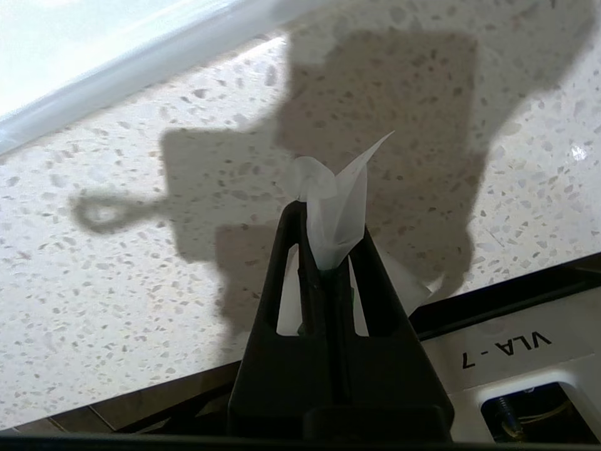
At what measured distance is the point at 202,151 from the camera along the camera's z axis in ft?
0.481

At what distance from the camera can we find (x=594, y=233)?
0.563 feet

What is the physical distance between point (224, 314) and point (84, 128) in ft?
0.321

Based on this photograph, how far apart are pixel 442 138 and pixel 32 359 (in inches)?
8.46

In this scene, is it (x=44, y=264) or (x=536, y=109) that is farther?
(x=44, y=264)

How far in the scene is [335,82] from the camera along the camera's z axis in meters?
0.137

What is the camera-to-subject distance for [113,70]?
0.775ft

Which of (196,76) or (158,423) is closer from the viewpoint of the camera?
(196,76)

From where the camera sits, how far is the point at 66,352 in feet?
0.640

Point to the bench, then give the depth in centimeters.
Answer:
(41, 262), 16.6 centimeters

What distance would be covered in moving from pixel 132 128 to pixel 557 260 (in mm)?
180

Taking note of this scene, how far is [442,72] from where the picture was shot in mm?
138

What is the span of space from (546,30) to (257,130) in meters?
0.099

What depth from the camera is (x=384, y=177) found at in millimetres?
155

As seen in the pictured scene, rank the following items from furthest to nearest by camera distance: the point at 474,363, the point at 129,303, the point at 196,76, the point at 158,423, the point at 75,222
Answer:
the point at 158,423 → the point at 474,363 → the point at 129,303 → the point at 75,222 → the point at 196,76

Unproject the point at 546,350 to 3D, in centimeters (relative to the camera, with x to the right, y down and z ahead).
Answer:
(17.2, 8.8, 28.8)

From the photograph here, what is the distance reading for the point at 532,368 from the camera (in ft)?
0.924

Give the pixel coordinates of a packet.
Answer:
[333,207]

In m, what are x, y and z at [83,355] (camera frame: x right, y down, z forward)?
(-0.108, 0.065, 0.197)
